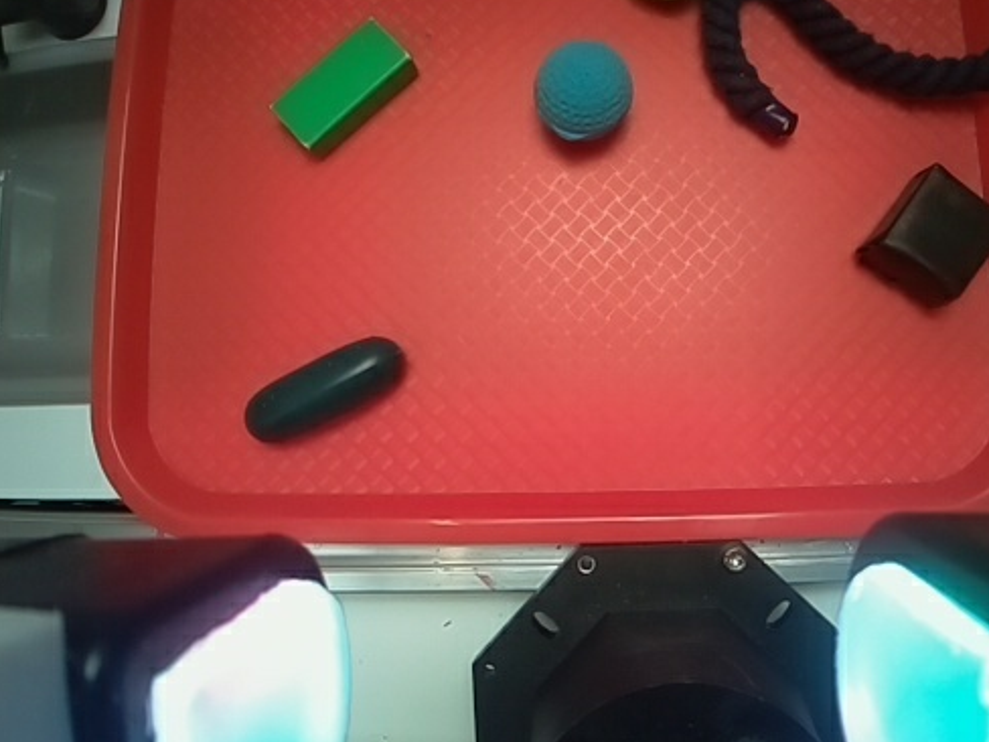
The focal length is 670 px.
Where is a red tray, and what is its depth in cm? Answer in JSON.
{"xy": [566, 428], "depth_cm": 28.1}
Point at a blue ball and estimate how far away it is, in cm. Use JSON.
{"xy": [582, 90], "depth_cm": 26.5}
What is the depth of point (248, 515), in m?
0.272
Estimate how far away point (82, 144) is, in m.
0.300
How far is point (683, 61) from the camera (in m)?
0.295
